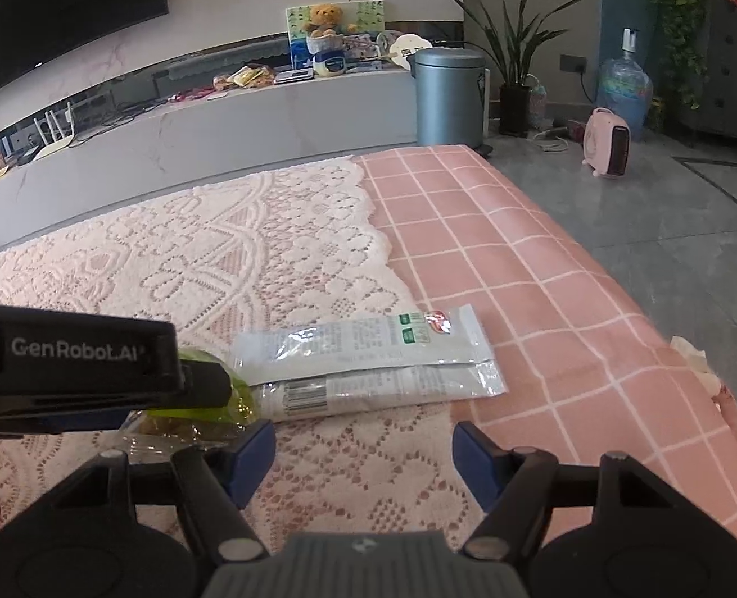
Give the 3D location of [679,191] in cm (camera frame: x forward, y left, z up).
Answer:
(125.4, -119.2, 43.8)

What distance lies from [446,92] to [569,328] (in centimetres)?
127.4

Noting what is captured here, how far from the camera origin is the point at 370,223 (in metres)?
0.314

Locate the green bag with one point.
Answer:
(203, 414)

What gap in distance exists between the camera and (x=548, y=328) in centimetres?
21.6

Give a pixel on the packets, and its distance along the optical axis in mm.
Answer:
(366, 363), 199 mm

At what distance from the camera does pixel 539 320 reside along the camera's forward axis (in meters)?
0.221

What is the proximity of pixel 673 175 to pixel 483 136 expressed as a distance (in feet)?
2.796

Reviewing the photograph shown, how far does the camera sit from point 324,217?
1.068 ft

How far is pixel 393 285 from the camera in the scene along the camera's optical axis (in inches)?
9.95

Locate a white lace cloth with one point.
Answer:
(237, 254)

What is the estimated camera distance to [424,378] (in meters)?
0.191

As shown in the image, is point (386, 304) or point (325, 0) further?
point (325, 0)

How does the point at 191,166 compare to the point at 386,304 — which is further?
the point at 191,166

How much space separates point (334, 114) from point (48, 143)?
124.9cm

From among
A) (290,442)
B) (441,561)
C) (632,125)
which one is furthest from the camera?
(632,125)

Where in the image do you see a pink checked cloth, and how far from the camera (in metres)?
(517, 265), 0.260 metres

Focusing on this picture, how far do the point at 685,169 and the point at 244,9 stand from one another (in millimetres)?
1971

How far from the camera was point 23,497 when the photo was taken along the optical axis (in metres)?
0.146

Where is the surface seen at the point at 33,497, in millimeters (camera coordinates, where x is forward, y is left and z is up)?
(146, 173, -99)

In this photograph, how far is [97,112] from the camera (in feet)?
4.536

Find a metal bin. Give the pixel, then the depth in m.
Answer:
(447, 94), 1.269 m
